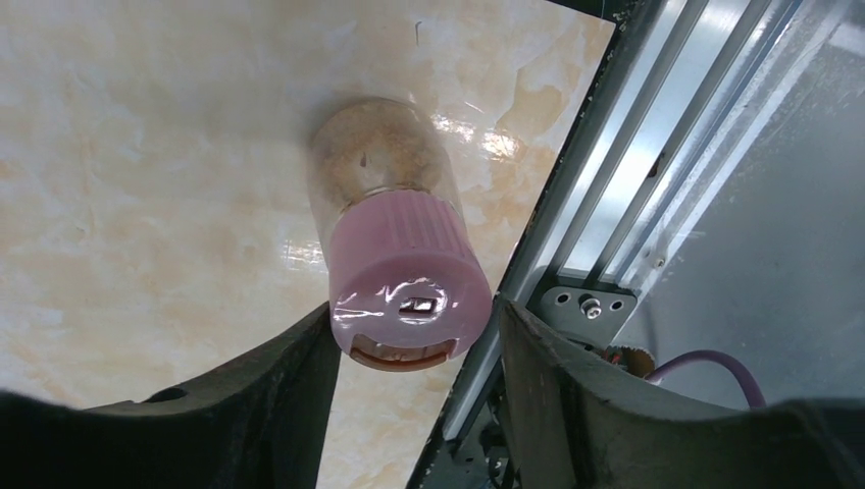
- What distance is the pink-capped bottle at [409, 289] from the robot's fingertips (centimetres)? Format: JSON
- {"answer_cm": 3.2}
